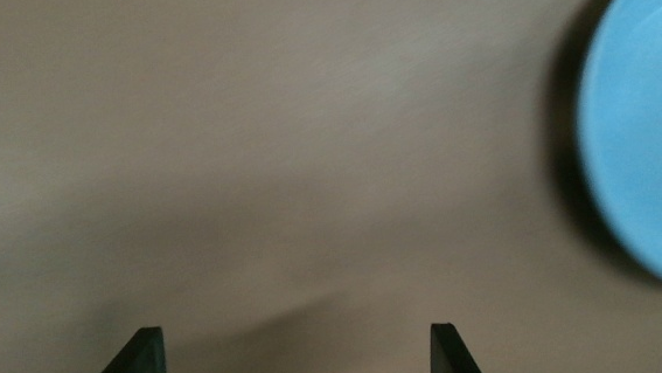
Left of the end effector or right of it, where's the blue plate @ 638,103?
The blue plate @ 638,103 is positioned to the gripper's right.
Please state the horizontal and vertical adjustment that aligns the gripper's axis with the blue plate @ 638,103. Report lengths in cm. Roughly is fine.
Aligning the claw with the blue plate @ 638,103 in the gripper's own frame takes 18 cm to the right and 8 cm up.
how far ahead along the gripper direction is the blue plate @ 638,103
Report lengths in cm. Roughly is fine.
The gripper's remaining advance to be level with the blue plate @ 638,103 is 9 cm.
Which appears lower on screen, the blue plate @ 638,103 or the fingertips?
The fingertips are lower in the picture.
